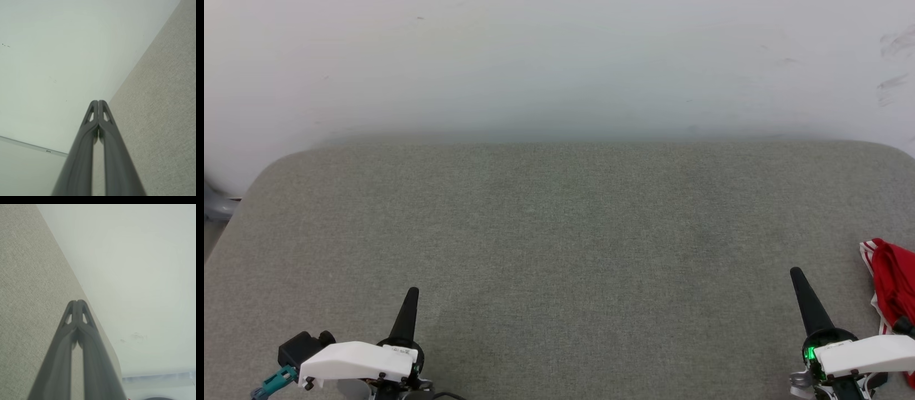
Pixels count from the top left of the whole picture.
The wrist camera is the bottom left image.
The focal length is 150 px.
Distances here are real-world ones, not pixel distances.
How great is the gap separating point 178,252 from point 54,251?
50.2cm

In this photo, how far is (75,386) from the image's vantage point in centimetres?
27.7

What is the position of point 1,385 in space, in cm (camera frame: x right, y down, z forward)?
(-10.3, 9.0, 15.0)

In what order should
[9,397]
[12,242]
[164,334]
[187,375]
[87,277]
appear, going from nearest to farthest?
[9,397] < [12,242] < [87,277] < [164,334] < [187,375]

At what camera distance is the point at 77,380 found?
0.946ft

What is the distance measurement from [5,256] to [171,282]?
0.675m

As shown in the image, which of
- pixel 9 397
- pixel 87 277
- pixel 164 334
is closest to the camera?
pixel 9 397

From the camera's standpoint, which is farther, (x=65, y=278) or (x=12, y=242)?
(x=65, y=278)

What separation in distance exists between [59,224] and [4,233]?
38.4cm

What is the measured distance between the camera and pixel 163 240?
572 mm

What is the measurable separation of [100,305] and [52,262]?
0.488 m

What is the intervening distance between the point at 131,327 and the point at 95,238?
543mm

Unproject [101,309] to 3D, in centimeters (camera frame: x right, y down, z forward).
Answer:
(1.5, 3.7, 79.4)

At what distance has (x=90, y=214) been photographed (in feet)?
1.669

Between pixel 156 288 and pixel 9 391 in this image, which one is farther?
pixel 156 288

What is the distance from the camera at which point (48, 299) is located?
26.0cm

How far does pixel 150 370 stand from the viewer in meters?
1.165

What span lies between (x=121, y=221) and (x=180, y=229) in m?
0.221

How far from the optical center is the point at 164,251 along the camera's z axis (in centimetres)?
60.0

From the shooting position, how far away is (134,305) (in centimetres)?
77.2

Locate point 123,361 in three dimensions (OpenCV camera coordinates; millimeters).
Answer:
(179, 427, 1103)

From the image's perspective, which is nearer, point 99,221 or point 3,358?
point 3,358

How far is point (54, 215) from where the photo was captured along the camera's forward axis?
0.508 metres
